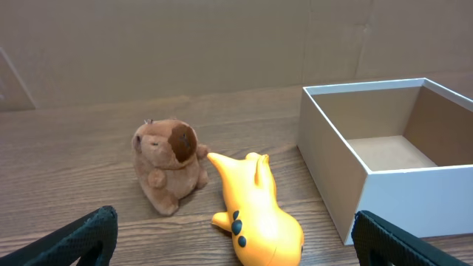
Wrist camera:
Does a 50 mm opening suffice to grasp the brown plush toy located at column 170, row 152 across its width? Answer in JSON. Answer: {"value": false}
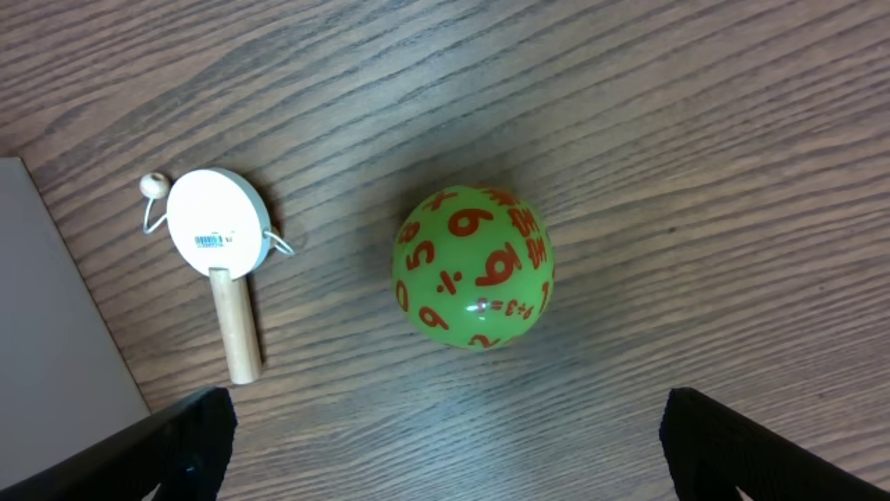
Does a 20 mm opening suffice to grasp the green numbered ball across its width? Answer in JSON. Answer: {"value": false}
